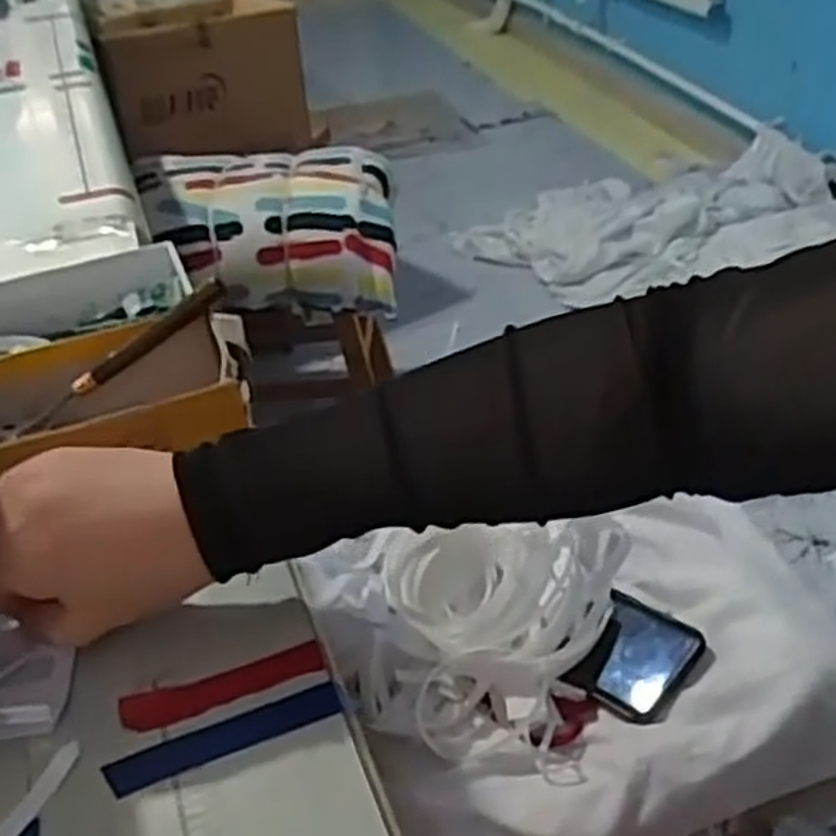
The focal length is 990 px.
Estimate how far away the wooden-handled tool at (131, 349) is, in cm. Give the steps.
Edges: (11, 437), (223, 284)
Actual size across the view ≈ 13.6 cm
Apparent size = √((223 − 11)² + (437 − 284)²) = 261 px
Distance from the camera = focal length × actual size / apparent size = 990 × 13.6 / 261 = 51.6 cm
